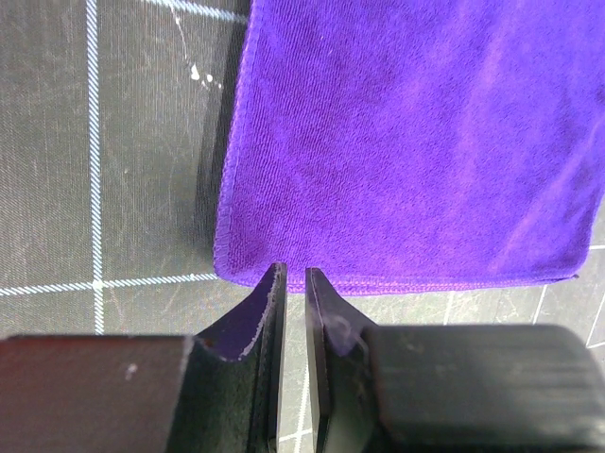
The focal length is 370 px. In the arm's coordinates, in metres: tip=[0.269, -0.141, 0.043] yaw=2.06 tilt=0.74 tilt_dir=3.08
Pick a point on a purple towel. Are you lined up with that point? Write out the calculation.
Purple towel: pixel (417, 145)
Going straight down, the gripper lands at: (272, 255)
Gap right in the picture ≈ 0.079 m
Gap up in the picture ≈ 0.049 m
Picture right, in the arm's axes = (cos(yaw), sin(yaw)) = (cos(2.06), sin(2.06)) = (-0.470, 0.883)
Picture up, in the arm's axes = (-sin(yaw), cos(yaw)) = (-0.883, -0.470)
Move = gap right × picture right + gap up × picture up = 0.079 × (-0.470, 0.883) + 0.049 × (-0.883, -0.470) = (-0.080, 0.047) m
New position = tip + move = (0.269, -0.141) + (-0.080, 0.047) = (0.189, -0.094) m
Length of the move = √((-0.080)² + 0.047²) = 0.093 m
Lined up (within 0.02 m)? 0.093 ≥ 0.02, so no
